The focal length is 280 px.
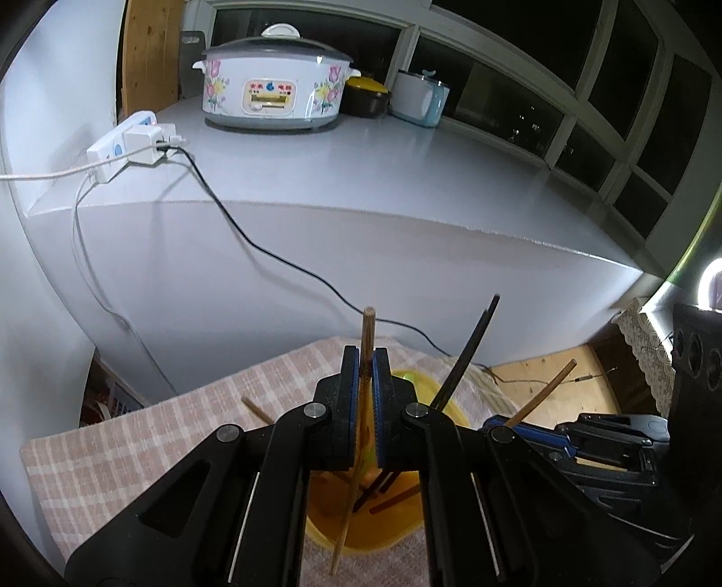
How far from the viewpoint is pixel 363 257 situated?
0.316 meters

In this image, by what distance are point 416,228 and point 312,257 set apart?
11.9 cm

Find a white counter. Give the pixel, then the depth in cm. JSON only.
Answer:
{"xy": [361, 172], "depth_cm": 34.0}

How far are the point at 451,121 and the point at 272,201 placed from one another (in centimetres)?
93.7

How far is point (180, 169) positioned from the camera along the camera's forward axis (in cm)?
25.7

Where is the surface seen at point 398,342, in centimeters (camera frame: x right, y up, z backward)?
(5.6, -9.1, -42.8)

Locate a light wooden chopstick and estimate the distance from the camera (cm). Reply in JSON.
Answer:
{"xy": [368, 330], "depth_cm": 11.6}

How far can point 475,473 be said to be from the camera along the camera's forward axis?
0.061 meters

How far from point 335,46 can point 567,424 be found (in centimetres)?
105.0

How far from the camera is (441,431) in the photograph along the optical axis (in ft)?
0.222

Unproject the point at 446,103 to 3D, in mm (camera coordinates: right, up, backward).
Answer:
(318, 685, -858)

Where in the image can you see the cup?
[357,538]

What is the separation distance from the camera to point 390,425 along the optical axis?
74mm

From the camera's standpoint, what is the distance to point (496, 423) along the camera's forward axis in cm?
12.9

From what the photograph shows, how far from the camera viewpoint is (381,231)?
11.53 inches

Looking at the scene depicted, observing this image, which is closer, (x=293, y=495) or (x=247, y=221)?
(x=293, y=495)

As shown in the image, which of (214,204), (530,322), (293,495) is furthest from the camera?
(530,322)

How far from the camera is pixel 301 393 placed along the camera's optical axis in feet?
1.014

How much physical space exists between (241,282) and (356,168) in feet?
0.680

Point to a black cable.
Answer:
(270, 253)

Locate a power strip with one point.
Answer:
(110, 149)

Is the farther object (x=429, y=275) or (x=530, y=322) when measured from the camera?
(x=530, y=322)

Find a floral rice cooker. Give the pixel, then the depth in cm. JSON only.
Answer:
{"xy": [271, 86], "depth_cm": 30.6}
